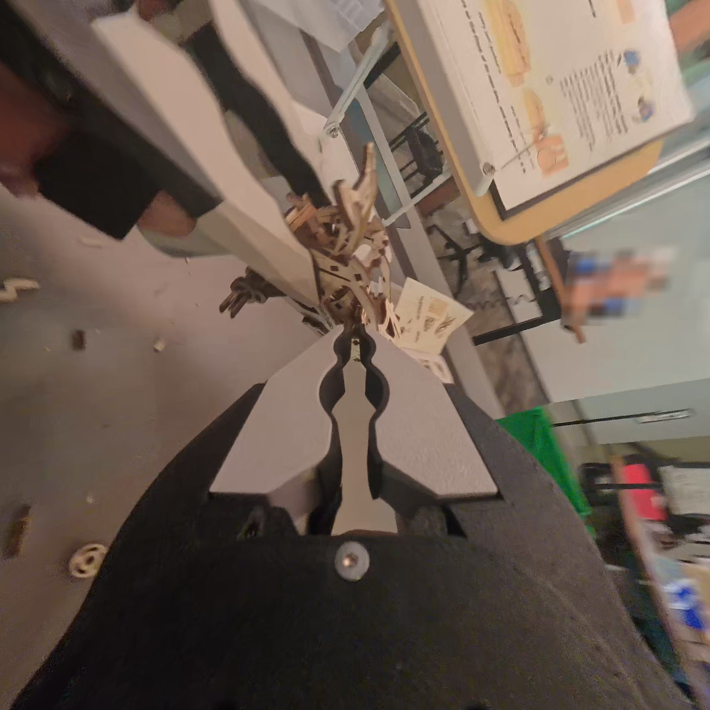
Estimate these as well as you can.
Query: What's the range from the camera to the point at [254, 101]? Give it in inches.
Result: 4.7 inches.
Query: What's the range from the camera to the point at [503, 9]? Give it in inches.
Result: 10.8 inches.
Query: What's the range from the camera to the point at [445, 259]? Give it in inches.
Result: 109.2 inches.
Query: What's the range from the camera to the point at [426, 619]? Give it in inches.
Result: 1.7 inches.
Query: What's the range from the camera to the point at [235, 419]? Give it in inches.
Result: 3.2 inches.
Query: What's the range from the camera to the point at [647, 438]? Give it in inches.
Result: 184.6 inches.
